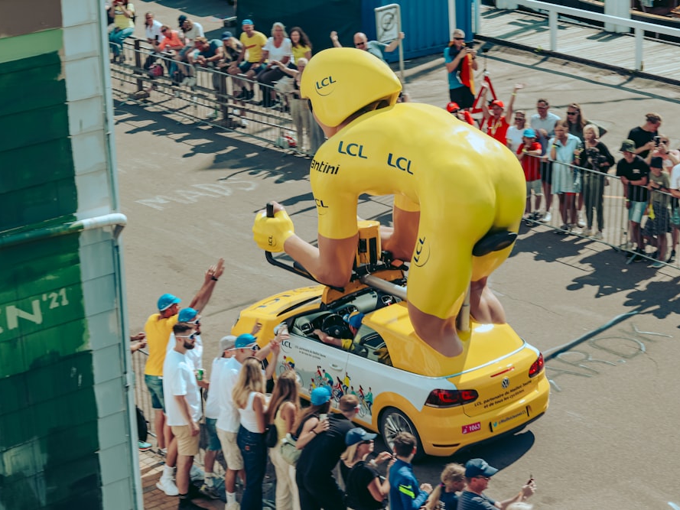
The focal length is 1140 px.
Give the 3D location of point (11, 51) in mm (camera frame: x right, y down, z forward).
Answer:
(-2288, -1416, 7966)

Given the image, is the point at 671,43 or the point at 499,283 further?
the point at 671,43

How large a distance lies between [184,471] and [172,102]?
1528cm

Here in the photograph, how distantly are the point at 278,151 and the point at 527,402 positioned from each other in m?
11.1

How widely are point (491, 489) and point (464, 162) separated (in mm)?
3238

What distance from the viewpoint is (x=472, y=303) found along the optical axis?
12121mm

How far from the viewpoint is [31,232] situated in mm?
8263

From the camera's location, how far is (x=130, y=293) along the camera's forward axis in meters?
16.1

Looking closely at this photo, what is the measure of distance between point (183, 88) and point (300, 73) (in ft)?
14.4

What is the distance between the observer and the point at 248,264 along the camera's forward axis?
55.4 feet

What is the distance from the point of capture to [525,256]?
16726 mm

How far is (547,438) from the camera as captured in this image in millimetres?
12074

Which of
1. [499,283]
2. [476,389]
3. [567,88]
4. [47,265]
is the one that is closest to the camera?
[47,265]

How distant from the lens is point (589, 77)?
79.6 ft

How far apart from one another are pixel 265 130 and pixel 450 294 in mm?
11983

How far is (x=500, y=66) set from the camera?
25.5 metres

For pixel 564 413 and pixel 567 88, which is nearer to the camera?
pixel 564 413

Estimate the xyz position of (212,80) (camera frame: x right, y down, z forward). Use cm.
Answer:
(-263, -359, 2351)

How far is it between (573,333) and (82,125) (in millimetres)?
7917

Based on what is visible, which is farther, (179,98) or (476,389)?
(179,98)

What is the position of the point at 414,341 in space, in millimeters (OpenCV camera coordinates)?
(747, 862, 11377)

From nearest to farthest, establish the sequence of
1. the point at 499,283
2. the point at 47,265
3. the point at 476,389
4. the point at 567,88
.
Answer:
1. the point at 47,265
2. the point at 476,389
3. the point at 499,283
4. the point at 567,88

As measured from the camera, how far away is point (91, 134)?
841 centimetres
